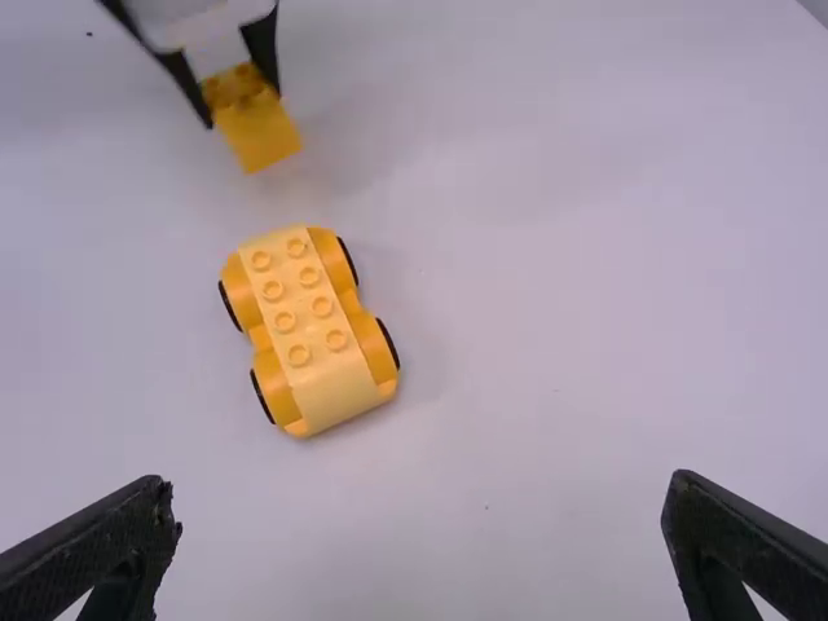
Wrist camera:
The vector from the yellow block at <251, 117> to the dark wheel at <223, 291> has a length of 8.9 centimeters.
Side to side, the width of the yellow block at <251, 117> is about 3.2 centimeters.
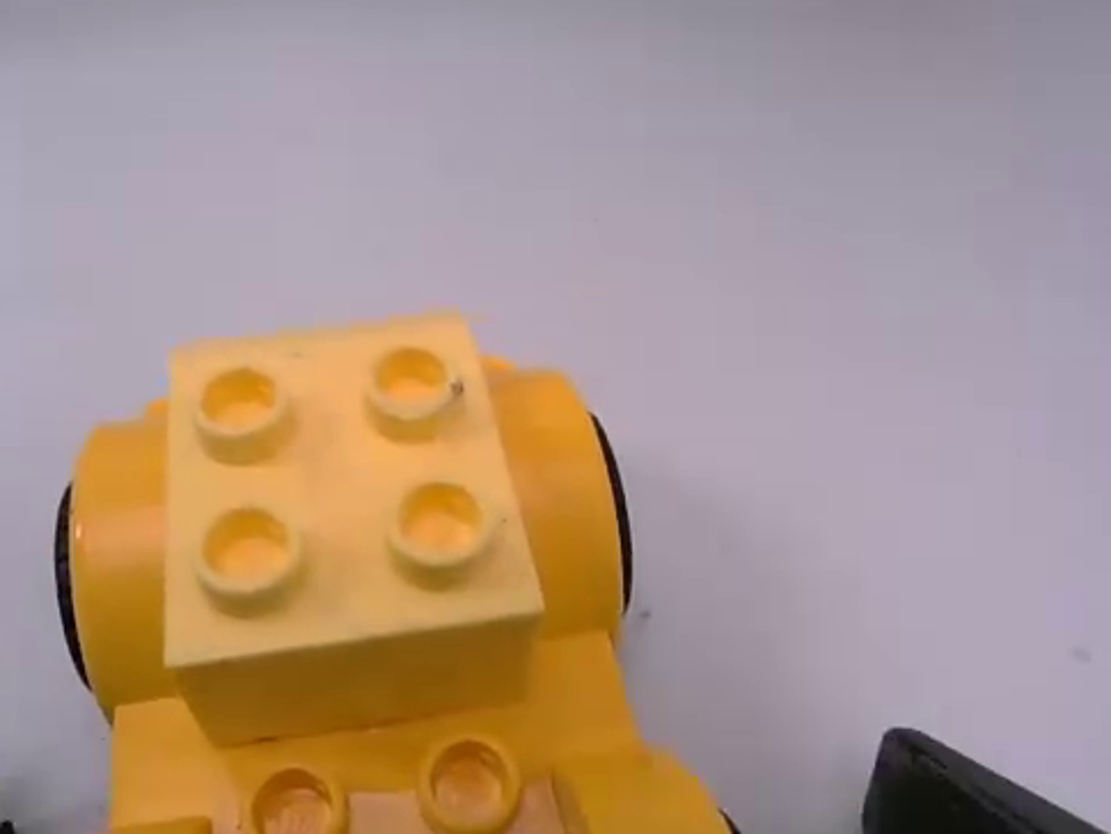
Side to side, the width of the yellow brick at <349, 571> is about 3.2 centimeters.
